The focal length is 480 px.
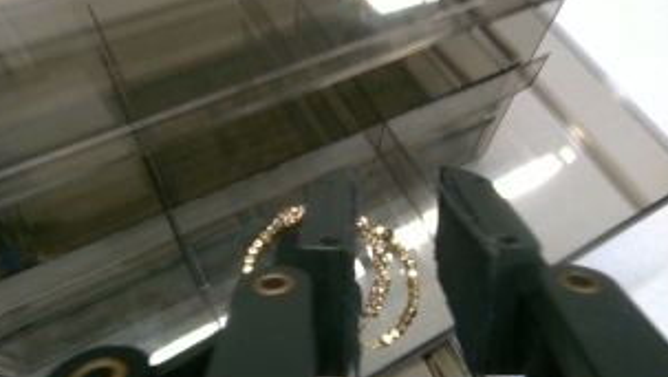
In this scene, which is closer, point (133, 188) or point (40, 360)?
point (40, 360)

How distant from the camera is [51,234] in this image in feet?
0.73

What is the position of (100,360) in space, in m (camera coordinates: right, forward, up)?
(-0.030, 0.063, -0.022)

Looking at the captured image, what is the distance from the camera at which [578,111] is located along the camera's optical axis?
0.911ft

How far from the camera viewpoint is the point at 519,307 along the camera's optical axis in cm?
7.3

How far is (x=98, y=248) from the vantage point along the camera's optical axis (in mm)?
138

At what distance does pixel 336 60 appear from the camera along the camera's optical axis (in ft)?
0.47

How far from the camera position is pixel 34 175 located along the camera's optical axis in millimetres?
132

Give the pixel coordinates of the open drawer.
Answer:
[494,181]

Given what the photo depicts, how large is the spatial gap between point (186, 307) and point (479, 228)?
0.16 meters

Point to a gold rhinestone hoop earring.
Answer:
(386, 285)

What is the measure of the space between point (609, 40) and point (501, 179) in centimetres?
14.7

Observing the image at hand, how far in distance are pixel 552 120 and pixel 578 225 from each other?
0.07 m

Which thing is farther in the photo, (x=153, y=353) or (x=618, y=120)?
(x=618, y=120)

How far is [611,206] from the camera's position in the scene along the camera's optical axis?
24.6 centimetres

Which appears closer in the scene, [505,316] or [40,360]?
[505,316]

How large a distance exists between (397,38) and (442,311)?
12.4 centimetres

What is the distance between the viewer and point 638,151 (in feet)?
0.87

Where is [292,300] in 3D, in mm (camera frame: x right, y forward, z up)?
(-6, 69, -16)
